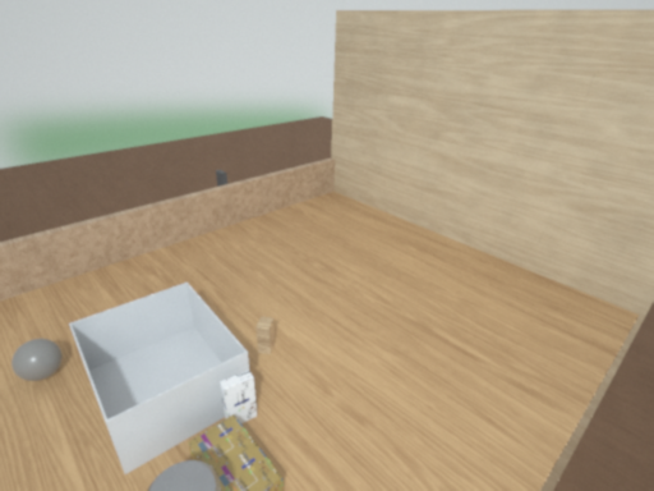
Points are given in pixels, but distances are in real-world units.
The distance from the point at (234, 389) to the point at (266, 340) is 15.3 cm.
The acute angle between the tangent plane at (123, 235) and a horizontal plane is 90°.
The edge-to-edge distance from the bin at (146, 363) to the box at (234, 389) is 0.8 cm.
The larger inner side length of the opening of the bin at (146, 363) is 21.7 cm.
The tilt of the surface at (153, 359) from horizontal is 0°.
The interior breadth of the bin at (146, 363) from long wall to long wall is 18.4 cm.
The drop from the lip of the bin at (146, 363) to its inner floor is 10.2 cm.
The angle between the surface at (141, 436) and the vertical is 0°.
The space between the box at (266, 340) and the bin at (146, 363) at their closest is 6.1 cm.
